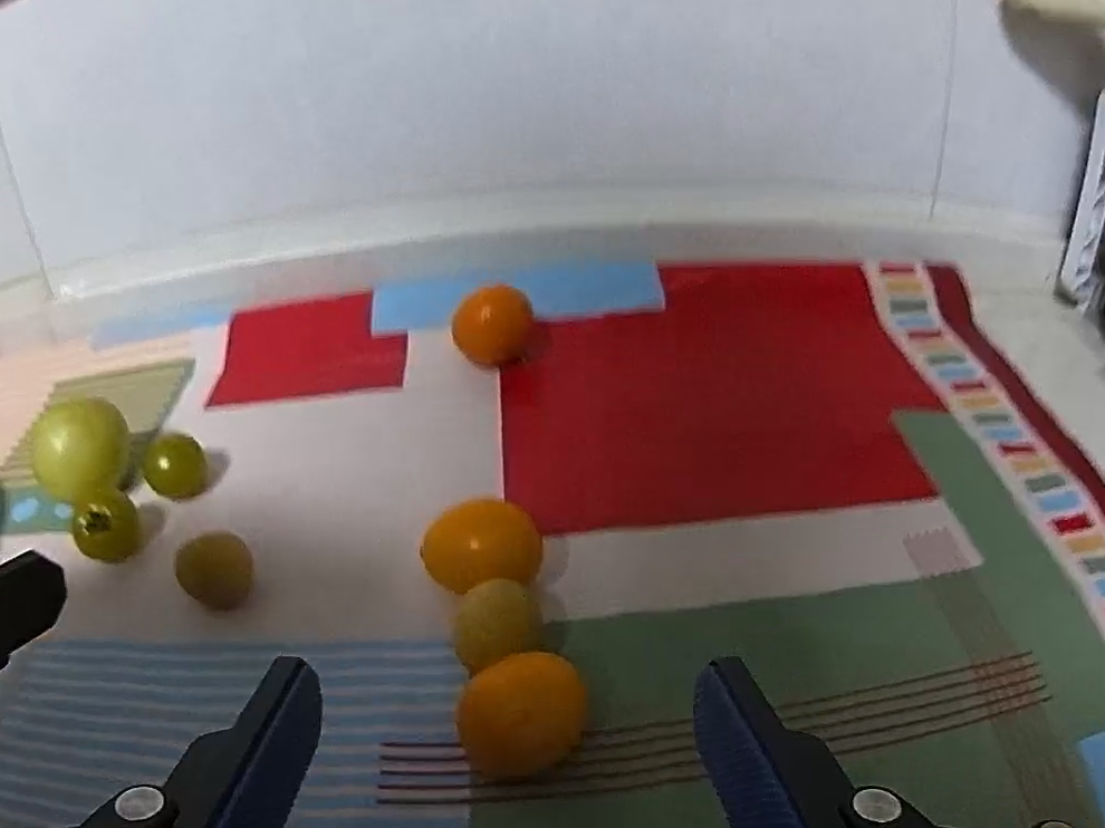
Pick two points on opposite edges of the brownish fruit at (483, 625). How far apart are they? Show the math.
Real size ≈ 2.7 cm
Opposite edges: (452, 638), (539, 605)
Size in the image = √((539 − 452)² + (638 − 605)²) = 93 px
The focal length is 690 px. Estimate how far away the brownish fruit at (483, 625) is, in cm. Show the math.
Distance from the camera = focal length × real size ÷ size in the image = 690 × 2.7 ÷ 93 = 20.0 cm
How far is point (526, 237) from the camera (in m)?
0.37
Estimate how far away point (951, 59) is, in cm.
30.0
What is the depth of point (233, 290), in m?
0.38
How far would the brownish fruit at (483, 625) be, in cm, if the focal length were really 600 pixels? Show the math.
Distance from the camera = focal length × real size ÷ size in the image = 600 × 2.7 ÷ 93 = 17.4 cm
